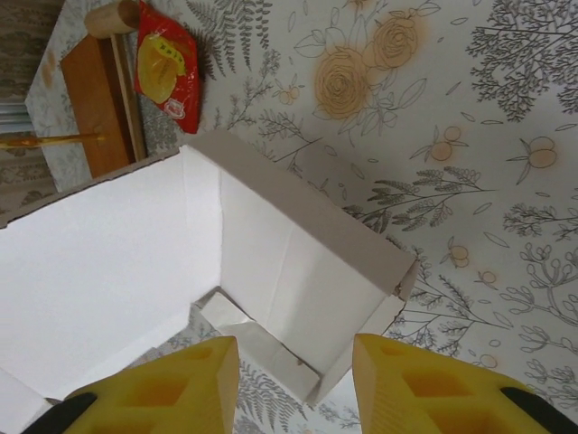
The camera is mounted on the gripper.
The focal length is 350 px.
<question>Distance from the end of the fingers to the red snack packet, please. Measure in inches. Return JSON.</question>
<answer>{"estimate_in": 11.9}</answer>
<question>The gripper tips — how far from the brown wooden board at (88, 68) (inches)? Return JSON.</question>
<answer>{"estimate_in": 17.4}</answer>
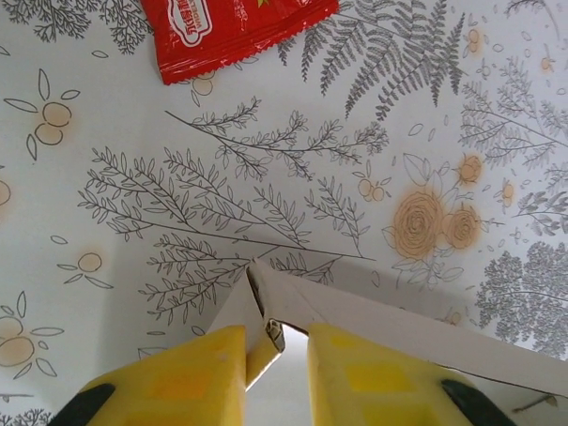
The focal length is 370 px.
<question>Distance from the end of the fingers to the red snack packet, please. Measure in inches. Return JSON.</question>
<answer>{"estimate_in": 4.8}</answer>
